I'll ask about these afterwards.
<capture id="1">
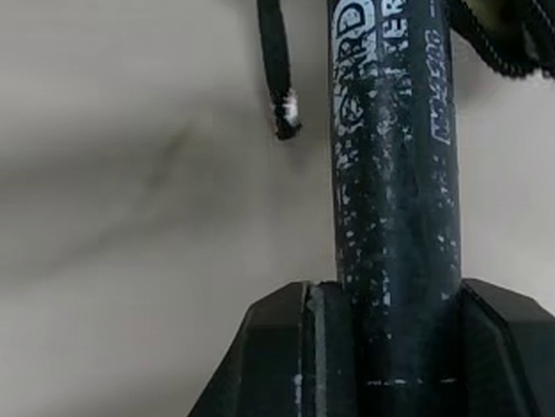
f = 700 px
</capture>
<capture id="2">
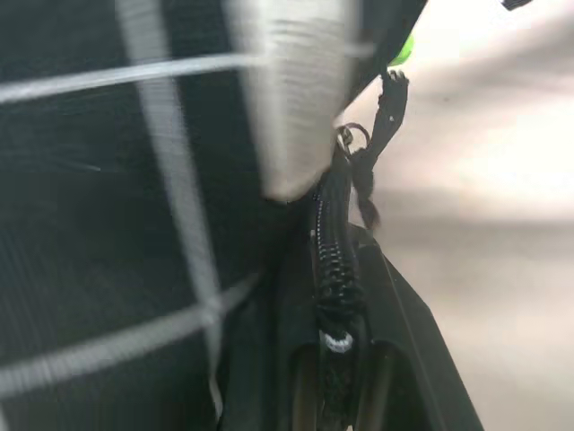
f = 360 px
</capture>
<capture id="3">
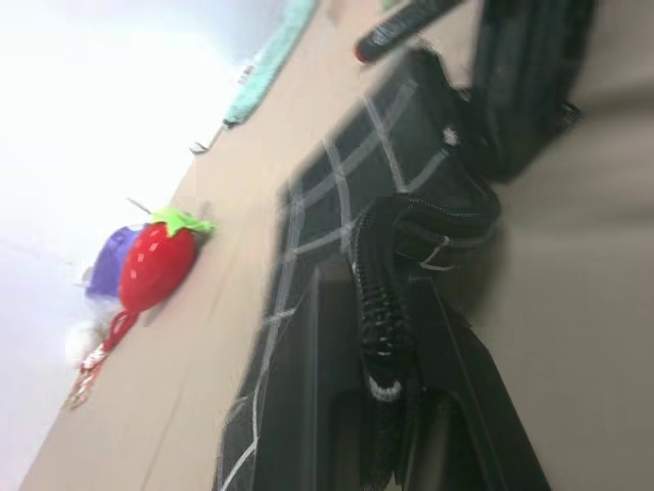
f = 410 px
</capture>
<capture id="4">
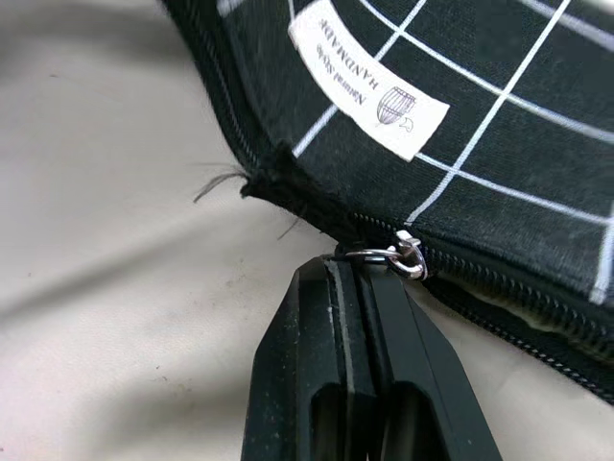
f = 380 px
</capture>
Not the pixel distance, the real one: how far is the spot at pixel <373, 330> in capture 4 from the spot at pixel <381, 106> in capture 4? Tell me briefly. My estimate is 0.067 m.
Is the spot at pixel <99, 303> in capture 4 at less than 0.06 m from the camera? nope
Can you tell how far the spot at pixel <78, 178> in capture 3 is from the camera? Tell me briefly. The depth is 0.627 m.
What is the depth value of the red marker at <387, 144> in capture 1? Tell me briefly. 0.094 m.
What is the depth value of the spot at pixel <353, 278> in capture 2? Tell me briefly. Roughly 0.064 m from the viewpoint.
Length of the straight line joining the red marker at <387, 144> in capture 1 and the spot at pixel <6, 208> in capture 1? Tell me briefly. About 0.061 m, straight-line.
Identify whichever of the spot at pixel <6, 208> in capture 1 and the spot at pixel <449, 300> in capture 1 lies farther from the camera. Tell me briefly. Probably the spot at pixel <6, 208> in capture 1.
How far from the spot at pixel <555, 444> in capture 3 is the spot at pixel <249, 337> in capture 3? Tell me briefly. My estimate is 0.176 m.
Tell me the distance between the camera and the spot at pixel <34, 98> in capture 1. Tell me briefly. Its depth is about 0.119 m.
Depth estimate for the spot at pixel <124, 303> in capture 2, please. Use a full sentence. The spot at pixel <124, 303> in capture 2 sits about 0.062 m away.
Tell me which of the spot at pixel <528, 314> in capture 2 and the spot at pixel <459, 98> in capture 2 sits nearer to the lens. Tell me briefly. Looks like the spot at pixel <528, 314> in capture 2.
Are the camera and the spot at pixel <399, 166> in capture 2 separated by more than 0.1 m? yep
